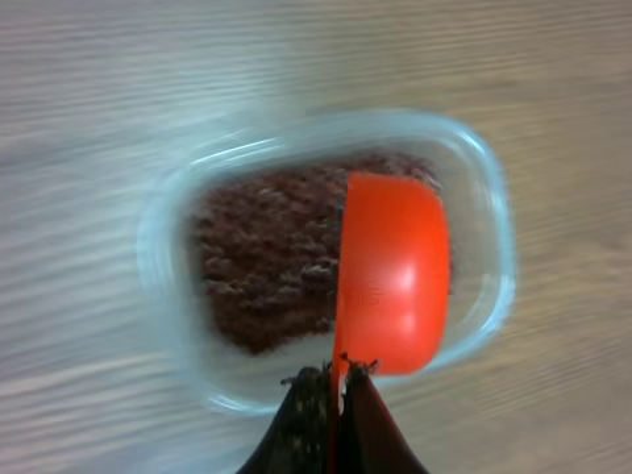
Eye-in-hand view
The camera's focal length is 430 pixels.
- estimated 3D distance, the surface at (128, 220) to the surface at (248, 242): 6 cm
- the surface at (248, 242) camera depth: 23 cm
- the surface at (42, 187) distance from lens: 22 cm
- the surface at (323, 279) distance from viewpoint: 23 cm
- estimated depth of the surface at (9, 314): 22 cm
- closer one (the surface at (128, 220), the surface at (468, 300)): The surface at (128, 220)
